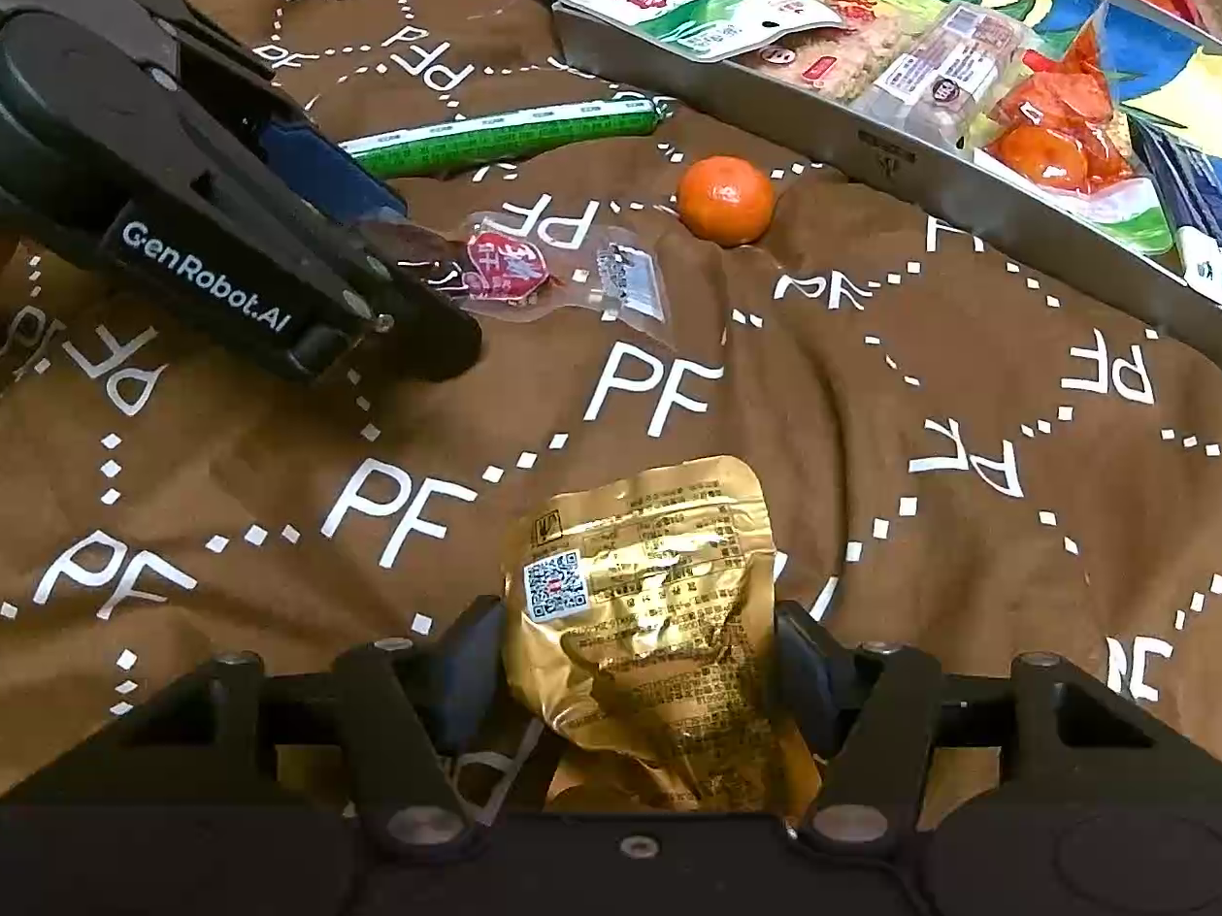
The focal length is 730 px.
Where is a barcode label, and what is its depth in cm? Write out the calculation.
Location: (552, 584)
Endpoints: (548, 556), (560, 617)
Apparent size = √((560 - 548)² + (617 - 556)²) = 62 px
Actual size ≈ 1.1 cm
Distance from the camera = focal length × actual size / apparent size = 730 × 1.1 / 62 = 13.0 cm
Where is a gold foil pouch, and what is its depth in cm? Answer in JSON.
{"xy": [639, 584], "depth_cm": 12.7}
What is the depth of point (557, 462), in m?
0.179
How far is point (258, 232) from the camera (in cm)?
10.3
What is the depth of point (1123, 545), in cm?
15.0
